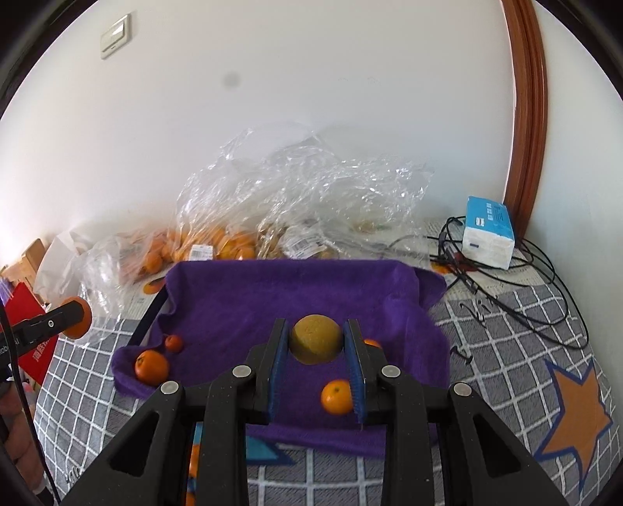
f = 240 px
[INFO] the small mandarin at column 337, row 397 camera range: 17.4cm
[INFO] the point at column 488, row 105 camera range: 29.3cm
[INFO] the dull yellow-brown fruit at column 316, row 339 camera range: 10.8cm
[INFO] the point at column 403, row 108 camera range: 32.3cm
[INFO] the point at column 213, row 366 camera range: 23.1cm
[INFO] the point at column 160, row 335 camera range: 25.4cm
